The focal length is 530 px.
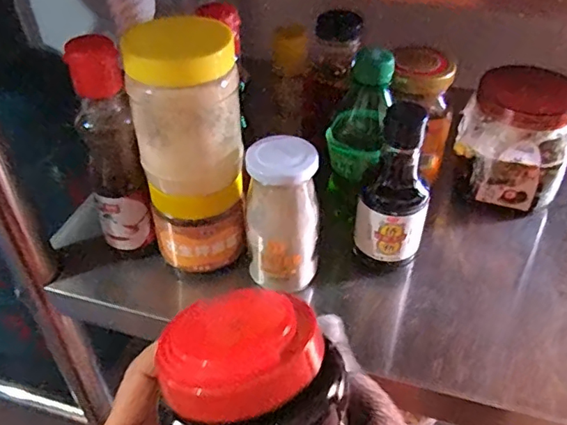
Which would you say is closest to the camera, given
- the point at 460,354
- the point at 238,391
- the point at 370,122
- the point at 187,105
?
the point at 238,391

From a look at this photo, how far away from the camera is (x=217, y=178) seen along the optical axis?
380mm

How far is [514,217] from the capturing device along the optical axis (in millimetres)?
485

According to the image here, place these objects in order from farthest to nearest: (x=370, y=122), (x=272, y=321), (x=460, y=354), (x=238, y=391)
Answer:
(x=370, y=122), (x=460, y=354), (x=272, y=321), (x=238, y=391)

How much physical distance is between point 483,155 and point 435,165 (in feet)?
0.158

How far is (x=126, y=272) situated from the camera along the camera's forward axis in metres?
0.448

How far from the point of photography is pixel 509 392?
356mm

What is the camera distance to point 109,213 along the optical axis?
41.4cm

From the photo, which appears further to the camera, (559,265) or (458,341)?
(559,265)

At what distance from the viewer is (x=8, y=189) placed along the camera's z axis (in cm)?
38.9

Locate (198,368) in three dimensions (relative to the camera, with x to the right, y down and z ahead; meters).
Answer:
(-0.034, 0.063, 0.213)

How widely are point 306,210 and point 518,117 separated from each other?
20.6 centimetres

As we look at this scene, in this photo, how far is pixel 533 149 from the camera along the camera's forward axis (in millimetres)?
439

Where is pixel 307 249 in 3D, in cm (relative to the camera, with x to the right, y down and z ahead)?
(1.8, 2.8, 39.3)

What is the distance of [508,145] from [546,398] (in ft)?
0.668

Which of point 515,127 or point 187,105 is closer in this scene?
point 187,105

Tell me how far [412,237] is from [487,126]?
124 millimetres

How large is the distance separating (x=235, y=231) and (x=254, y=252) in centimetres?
2.4

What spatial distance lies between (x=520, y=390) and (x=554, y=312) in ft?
0.253

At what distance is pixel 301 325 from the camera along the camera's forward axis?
0.732ft

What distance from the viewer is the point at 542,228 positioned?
1.555 ft

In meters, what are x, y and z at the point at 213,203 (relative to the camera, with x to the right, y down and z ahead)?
(-0.053, -0.007, 0.403)
